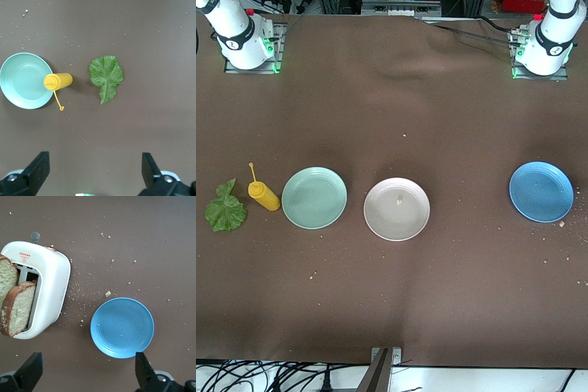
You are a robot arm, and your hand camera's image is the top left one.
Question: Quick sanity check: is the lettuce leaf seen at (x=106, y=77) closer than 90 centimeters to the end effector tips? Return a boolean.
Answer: True

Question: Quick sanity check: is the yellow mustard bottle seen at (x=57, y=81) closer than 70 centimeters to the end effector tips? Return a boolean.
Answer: True

